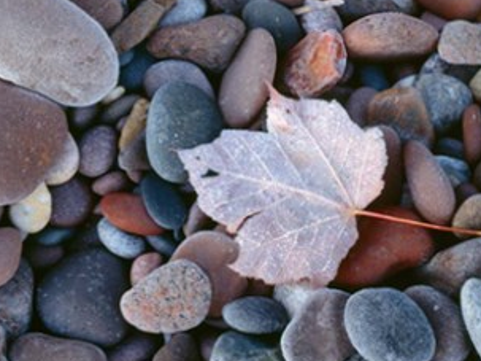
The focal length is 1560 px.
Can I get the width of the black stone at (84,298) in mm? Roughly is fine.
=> ~41 millimeters
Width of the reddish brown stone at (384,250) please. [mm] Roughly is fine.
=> ~29 millimeters
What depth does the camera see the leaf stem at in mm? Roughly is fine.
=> ~693 millimeters
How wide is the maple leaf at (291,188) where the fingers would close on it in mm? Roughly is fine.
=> ~78 millimeters
